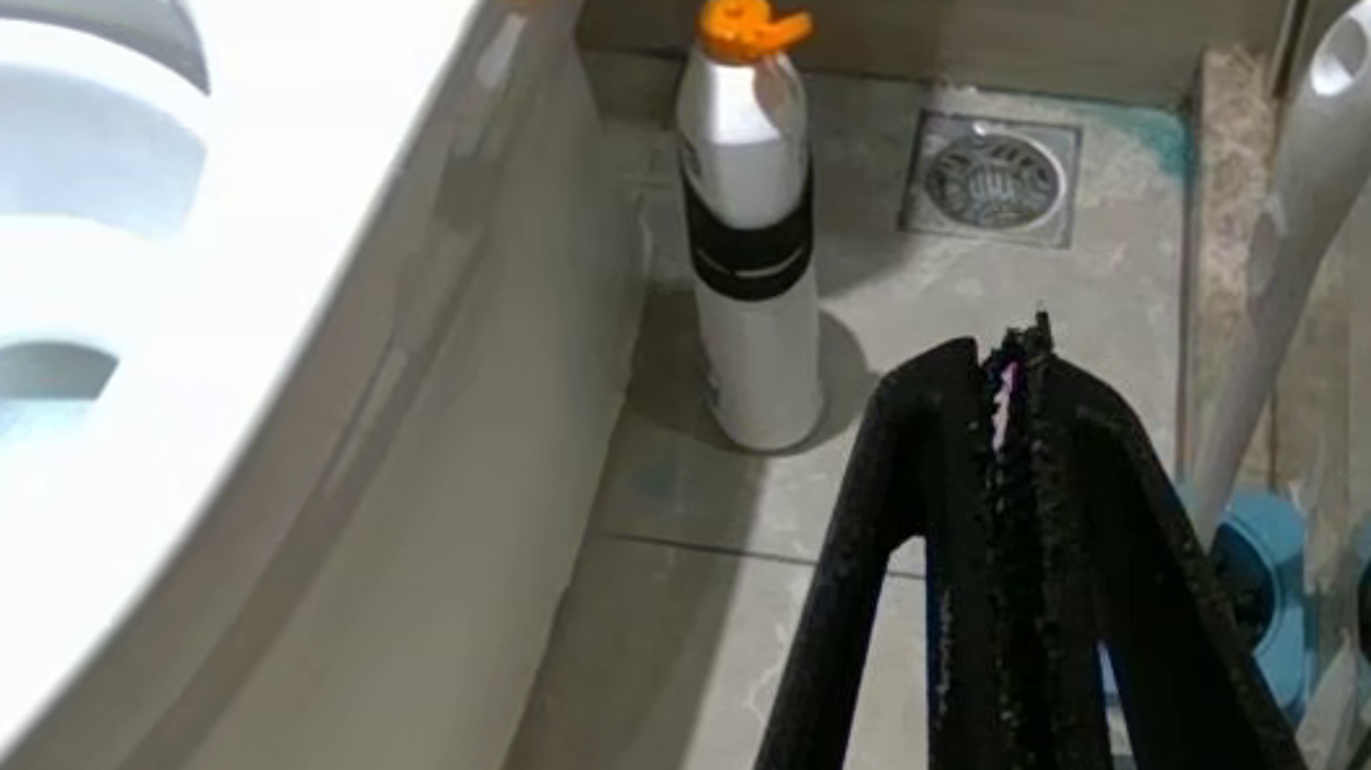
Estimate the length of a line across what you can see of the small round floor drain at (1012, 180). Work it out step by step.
Physical size ≈ 7.9 cm
Opposite edges: (924, 180), (1060, 180)
Size in pixels = 1060 − 924 = 136 px
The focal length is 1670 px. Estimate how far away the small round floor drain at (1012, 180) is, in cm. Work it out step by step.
Distance = focal length × physical size / size in pixels = 1670 × 7.9 / 136 = 97.0 cm
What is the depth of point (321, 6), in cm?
48.9
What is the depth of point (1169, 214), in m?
0.956
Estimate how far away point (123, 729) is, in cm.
39.5
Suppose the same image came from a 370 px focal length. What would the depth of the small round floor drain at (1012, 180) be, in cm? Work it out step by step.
Distance = focal length × physical size / size in pixels = 370 × 7.9 / 136 = 21.5 cm
